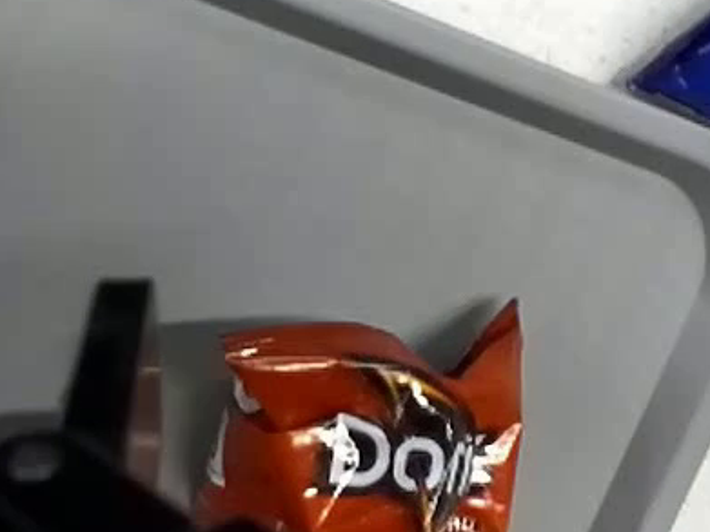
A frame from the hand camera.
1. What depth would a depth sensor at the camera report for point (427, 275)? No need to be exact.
Somewhere near 0.43 meters.
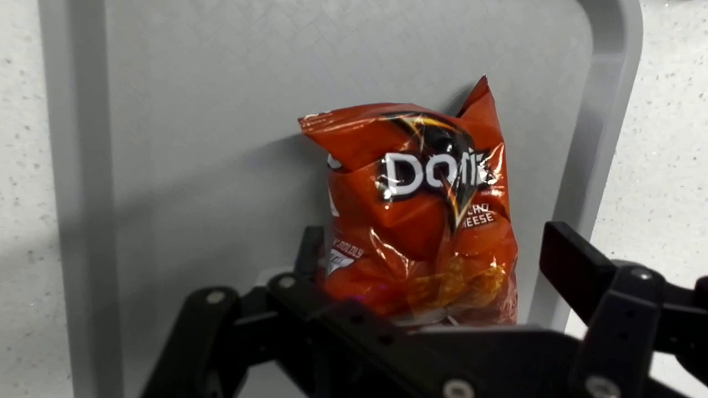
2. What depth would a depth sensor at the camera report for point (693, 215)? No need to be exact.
Somewhere near 0.30 meters.
